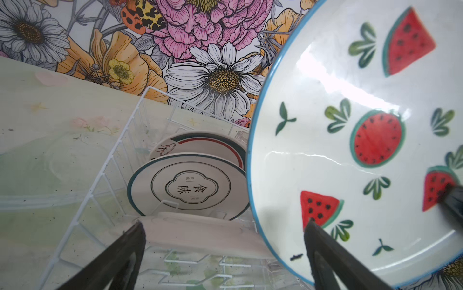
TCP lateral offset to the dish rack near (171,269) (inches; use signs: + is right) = -3.2
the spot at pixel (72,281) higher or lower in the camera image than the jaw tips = lower
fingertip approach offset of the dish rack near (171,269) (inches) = 3.2
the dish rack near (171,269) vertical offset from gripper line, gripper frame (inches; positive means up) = -7.5
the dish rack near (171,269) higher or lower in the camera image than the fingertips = lower
